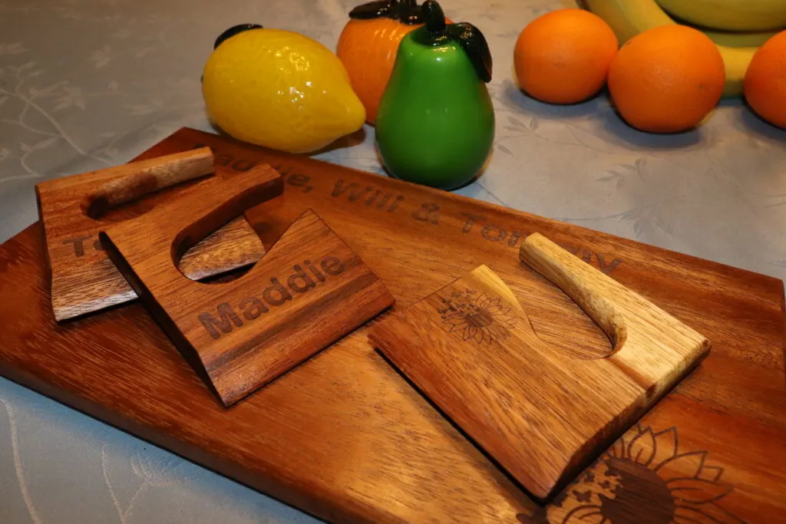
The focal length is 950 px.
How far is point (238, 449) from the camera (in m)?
0.396
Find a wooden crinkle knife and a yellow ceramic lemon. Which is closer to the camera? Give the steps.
Wooden crinkle knife: pixel (533, 374), depth ≈ 40.3 cm
Yellow ceramic lemon: pixel (279, 90), depth ≈ 52.8 cm
Comparison: 40.3 < 52.8
Answer: wooden crinkle knife
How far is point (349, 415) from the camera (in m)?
0.405
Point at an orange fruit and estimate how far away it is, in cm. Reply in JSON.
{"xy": [666, 78], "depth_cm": 55.6}
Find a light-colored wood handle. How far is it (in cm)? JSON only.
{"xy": [621, 318], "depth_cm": 42.3}
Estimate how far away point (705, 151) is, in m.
0.587
